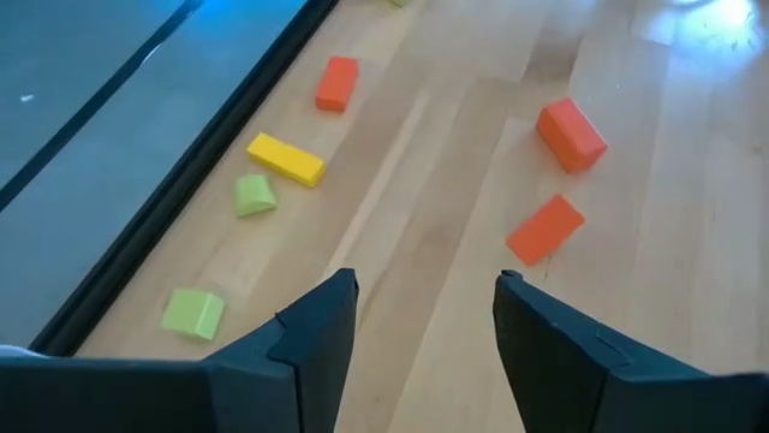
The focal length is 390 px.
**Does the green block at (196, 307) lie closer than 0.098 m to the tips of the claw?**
No.

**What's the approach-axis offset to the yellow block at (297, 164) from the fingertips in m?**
0.255 m.

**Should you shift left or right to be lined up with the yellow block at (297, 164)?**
Left.

